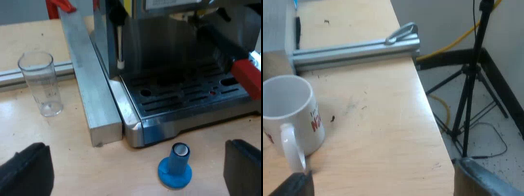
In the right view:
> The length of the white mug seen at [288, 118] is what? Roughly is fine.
12 centimetres
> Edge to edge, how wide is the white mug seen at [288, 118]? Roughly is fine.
8 centimetres
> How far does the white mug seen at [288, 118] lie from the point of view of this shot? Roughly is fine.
37 centimetres
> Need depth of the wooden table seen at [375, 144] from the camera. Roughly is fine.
44 centimetres
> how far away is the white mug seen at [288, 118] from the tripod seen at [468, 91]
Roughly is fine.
86 centimetres
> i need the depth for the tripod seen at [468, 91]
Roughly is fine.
109 centimetres
